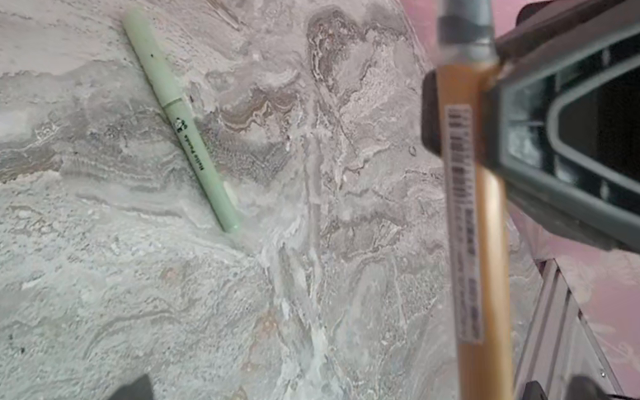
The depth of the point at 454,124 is 3.8 inches.
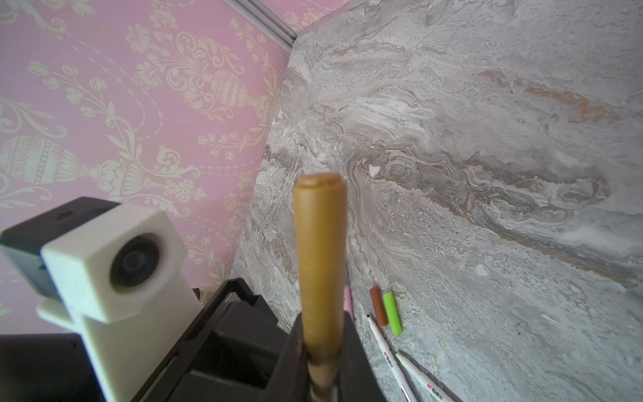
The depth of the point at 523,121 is 8.8 inches.
